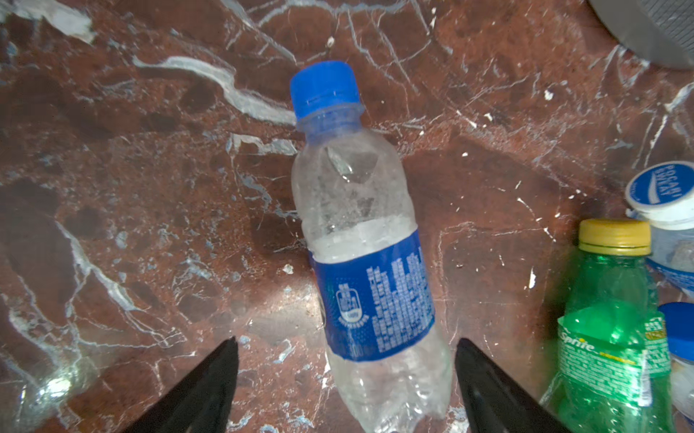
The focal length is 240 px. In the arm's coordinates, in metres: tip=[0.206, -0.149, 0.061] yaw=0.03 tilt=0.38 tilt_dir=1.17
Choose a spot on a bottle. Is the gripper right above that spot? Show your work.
Bottle: pixel (389, 352)
Going straight down, the gripper lands at: (341, 347)
Error right in the picture: about 0.018 m
Error up in the picture: about -0.001 m
Picture right, in the arm's axes = (cos(yaw), sin(yaw)) = (cos(0.03), sin(0.03)) = (1.000, 0.030)
Picture up, in the arm's axes = (-sin(yaw), cos(yaw)) = (-0.030, 1.000)
Move = error right * picture right + error up * picture up = 0.018 * (1.000, 0.030) + (-0.001) * (-0.030, 1.000) = (0.018, 0.000) m
New position = tip + move = (0.206, -0.149) + (0.018, 0.000) = (0.224, -0.149) m
Distance to move = sqrt(0.018^2 + 0.000^2) = 0.018 m
Lined up (within 0.02 m)? 0.018 < 0.02, so yes
